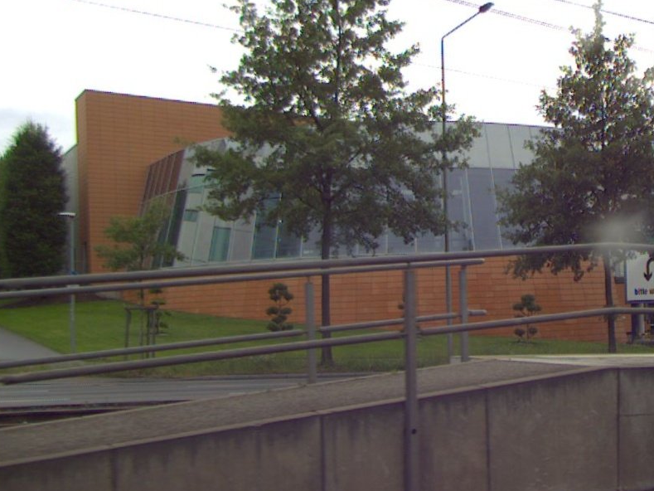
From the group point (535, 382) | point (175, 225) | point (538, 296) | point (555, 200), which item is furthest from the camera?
point (175, 225)

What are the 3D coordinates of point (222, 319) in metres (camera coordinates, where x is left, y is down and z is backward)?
(4.86, 3.44, -40.12)

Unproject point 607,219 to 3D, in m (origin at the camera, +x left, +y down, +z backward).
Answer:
(-11.06, -1.03, -31.17)

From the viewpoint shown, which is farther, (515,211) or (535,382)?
(515,211)

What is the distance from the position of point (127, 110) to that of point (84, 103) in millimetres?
2605

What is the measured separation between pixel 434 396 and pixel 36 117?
54952 mm

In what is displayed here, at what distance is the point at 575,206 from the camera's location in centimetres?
3288

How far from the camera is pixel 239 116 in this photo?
25892 millimetres

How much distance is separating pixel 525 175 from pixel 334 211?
824 cm

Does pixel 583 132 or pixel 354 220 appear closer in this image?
pixel 354 220

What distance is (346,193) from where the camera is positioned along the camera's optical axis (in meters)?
28.4

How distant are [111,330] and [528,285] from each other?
20409mm

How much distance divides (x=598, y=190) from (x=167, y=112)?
36193mm

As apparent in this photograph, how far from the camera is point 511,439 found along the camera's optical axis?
18.2 feet

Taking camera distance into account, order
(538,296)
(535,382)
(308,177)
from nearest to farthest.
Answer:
(535,382), (308,177), (538,296)

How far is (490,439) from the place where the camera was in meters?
5.45

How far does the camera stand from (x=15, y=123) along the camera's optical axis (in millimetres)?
55436

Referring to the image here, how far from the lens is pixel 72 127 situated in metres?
58.4

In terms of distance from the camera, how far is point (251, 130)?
2573 centimetres

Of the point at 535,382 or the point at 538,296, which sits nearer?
the point at 535,382

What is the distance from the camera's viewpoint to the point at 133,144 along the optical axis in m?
57.4

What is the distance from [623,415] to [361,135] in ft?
67.2

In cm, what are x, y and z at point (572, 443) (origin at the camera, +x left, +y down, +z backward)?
(-179, 139, -570)
